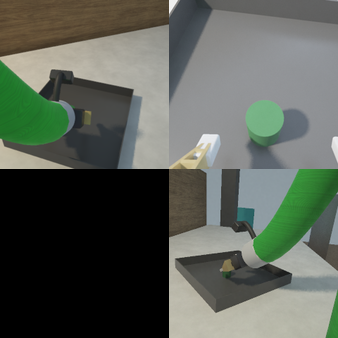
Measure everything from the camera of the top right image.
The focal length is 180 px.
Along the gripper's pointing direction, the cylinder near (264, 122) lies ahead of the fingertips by 14 mm.
